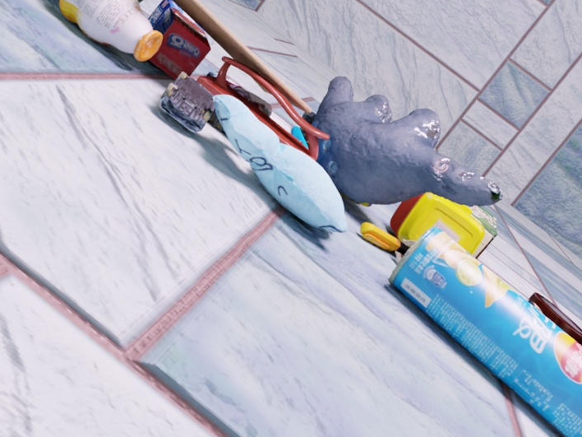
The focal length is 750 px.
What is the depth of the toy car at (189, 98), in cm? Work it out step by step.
Edge pixels: (167, 86), (209, 119)
Actual size parallel to the image plane ≈ 5.1 cm
Apparent size = sqrt((209 - 167)^2 + (119 - 86)^2) = 53 px
Depth = focal length * actual size / apparent size = 750 * 5.1 / 53 = 72.2 cm
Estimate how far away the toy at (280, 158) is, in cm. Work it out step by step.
Edge pixels: (213, 109), (347, 228)
Actual size parallel to the image plane ≈ 16.3 cm
Apparent size = sqrt((347 - 213)^2 + (228 - 109)^2) = 179 px
Depth = focal length * actual size / apparent size = 750 * 16.3 / 179 = 68.3 cm
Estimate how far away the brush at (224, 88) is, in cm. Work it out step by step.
Edge pixels: (199, 75), (317, 157)
Actual size parallel to the image plane ≈ 15.0 cm
Apparent size = sqrt((317 - 199)^2 + (157 - 75)^2) = 144 px
Depth = focal length * actual size / apparent size = 750 * 15.0 / 144 = 78.1 cm
